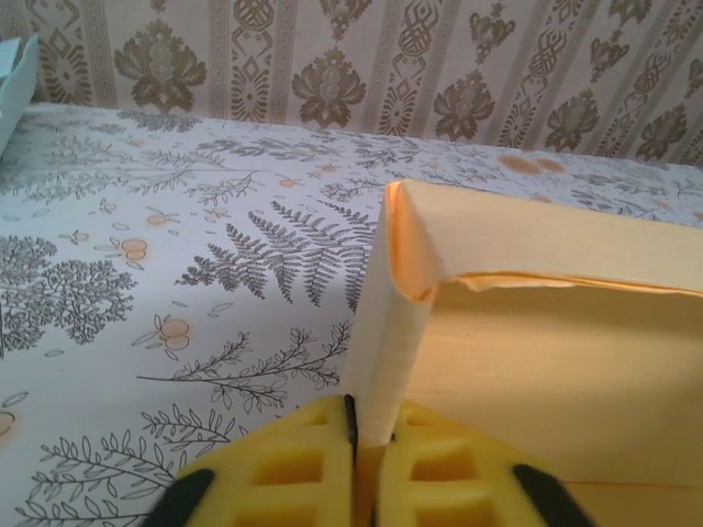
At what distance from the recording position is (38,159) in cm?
25.0

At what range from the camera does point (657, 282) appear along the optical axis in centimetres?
6.8

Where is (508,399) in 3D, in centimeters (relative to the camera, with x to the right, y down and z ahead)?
(4.5, 4.0, 12.6)

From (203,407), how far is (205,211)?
127 mm

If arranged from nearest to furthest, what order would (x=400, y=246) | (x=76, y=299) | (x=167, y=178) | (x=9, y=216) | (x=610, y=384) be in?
(x=400, y=246), (x=610, y=384), (x=76, y=299), (x=9, y=216), (x=167, y=178)

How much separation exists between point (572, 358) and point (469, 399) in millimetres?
31

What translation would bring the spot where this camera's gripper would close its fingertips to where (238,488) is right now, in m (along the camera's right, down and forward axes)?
(-0.018, -0.003, -0.034)

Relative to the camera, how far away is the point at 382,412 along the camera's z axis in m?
0.07

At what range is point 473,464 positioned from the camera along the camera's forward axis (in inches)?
2.73

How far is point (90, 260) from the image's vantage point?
0.19 metres

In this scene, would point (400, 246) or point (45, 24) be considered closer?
point (400, 246)

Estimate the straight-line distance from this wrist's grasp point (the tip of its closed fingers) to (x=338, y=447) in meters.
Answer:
0.02

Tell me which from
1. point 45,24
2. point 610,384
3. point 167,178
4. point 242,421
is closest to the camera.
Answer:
point 610,384

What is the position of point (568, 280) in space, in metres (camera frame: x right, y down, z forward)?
(0.032, 0.002, 0.063)

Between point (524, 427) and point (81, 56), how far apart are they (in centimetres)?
39.4

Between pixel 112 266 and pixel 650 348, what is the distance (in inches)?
8.25

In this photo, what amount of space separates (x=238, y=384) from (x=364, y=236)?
12.3cm

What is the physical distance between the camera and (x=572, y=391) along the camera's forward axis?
127 millimetres

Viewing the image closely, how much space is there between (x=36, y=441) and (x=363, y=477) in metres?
0.11

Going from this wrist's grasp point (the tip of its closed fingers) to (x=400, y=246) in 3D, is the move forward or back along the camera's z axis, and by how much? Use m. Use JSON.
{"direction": "back", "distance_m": 0.021}

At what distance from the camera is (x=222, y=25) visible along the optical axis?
34.0cm

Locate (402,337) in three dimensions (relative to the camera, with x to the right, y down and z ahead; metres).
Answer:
(0.007, 0.010, 0.061)

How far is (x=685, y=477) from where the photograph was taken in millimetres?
155

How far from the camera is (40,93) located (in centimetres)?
33.8

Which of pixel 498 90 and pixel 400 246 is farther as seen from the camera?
pixel 498 90

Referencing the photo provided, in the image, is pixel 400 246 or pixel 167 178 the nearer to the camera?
pixel 400 246

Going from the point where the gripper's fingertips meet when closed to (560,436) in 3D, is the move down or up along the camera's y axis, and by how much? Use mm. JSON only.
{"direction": "down", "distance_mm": 21}
